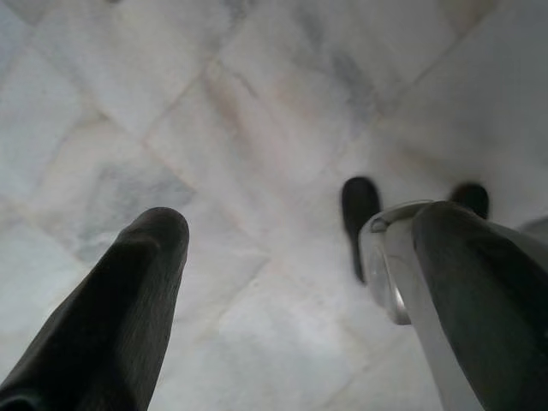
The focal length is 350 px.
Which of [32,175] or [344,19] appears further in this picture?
[32,175]

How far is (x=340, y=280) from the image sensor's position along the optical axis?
0.59m

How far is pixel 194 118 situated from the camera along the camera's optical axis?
573mm

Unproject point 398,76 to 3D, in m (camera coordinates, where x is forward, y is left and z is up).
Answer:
(0.547, -0.193, 0.203)

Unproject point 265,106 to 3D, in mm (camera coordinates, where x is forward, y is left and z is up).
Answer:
(564, 16, 159)

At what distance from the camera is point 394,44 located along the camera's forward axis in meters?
0.54

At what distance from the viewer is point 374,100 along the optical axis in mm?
553

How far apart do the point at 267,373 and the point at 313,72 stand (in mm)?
519

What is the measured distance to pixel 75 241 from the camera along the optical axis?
60.9 centimetres

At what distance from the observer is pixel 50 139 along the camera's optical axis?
0.59 metres

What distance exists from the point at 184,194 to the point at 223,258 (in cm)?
12.6

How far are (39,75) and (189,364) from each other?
1.832ft

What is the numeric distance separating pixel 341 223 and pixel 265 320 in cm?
21.2

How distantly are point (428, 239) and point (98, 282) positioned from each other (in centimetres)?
8.0

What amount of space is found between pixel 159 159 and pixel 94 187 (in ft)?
0.41

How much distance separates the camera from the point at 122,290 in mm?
63

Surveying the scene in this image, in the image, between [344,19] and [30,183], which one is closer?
[344,19]

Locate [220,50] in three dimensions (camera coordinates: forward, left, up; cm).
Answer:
(55.9, 8.9, 24.8)

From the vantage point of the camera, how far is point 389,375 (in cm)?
59.9

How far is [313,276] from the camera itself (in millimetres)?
591
